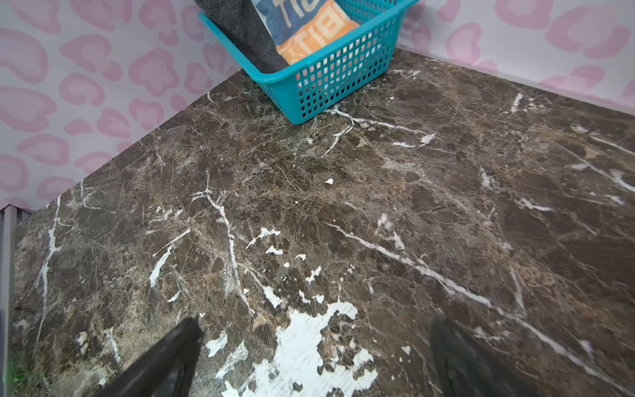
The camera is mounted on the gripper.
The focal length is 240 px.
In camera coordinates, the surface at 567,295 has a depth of 205 millimeters.
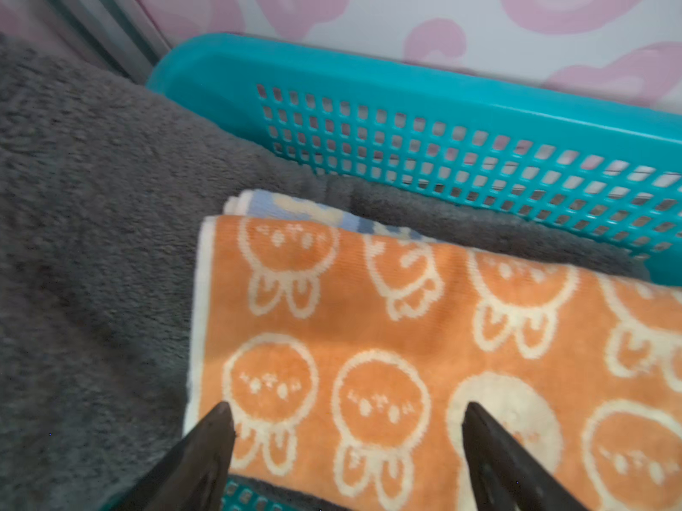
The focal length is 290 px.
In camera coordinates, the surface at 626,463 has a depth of 124 millimeters.
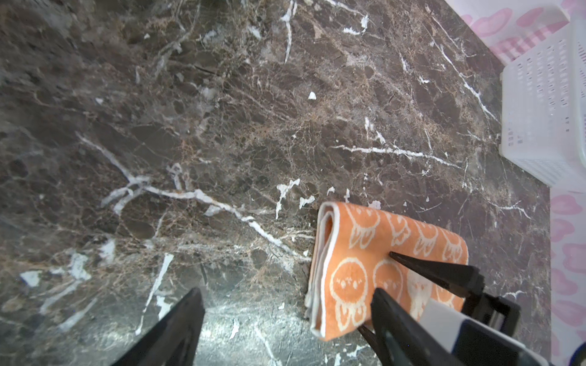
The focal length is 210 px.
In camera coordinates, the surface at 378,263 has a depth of 235 millimeters.
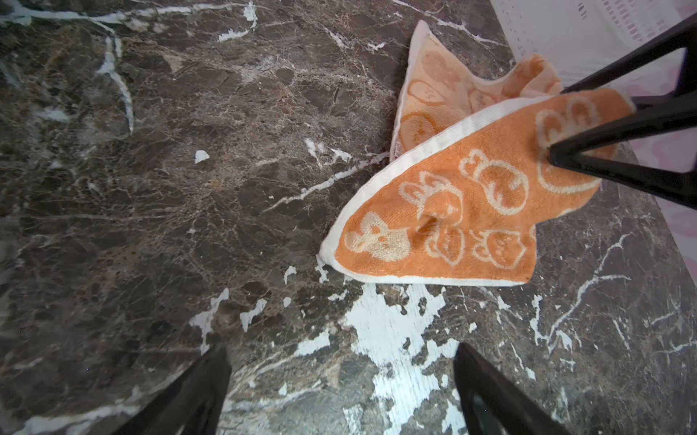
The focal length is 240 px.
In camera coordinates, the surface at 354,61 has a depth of 255 millimeters.
